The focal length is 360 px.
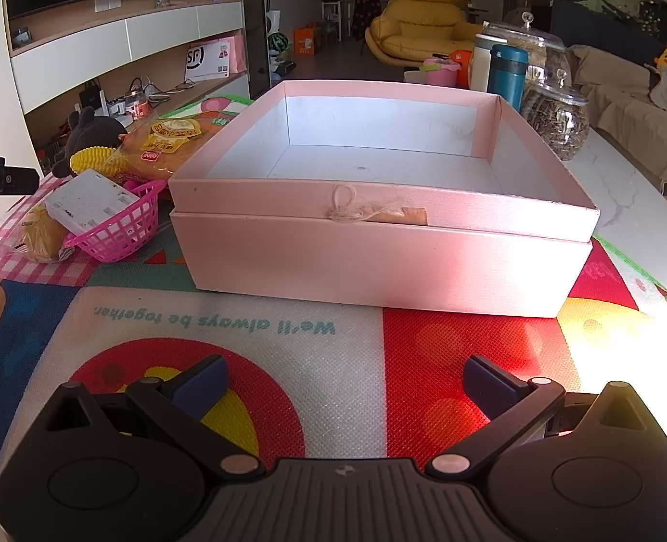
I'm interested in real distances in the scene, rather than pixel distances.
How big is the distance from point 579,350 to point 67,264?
335 millimetres

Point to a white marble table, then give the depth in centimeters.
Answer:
(638, 218), 45.9 centimeters

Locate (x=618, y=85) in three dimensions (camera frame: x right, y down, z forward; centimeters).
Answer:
(157.7, -105.0, 131.7)

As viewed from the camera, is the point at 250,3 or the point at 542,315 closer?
the point at 542,315

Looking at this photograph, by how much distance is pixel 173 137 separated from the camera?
232 mm

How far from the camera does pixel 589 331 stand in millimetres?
157

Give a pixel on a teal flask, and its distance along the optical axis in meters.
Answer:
(508, 74), 0.469 meters

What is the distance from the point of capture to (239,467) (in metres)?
0.056

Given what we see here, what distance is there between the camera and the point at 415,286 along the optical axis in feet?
0.532

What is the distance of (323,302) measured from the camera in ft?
0.594

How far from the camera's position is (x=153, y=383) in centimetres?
8.8

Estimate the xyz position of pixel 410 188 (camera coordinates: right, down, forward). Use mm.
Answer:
(30, -32, 133)

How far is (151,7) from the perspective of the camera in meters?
1.228

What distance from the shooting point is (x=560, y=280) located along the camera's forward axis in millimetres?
145

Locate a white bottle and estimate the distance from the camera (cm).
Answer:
[481,62], 55.9 cm

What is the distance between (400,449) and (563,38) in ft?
7.840

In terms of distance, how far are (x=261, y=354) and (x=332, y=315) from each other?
40 millimetres

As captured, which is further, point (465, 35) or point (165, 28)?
point (465, 35)

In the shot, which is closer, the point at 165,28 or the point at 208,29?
the point at 165,28

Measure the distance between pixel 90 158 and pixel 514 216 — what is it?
30.0 centimetres
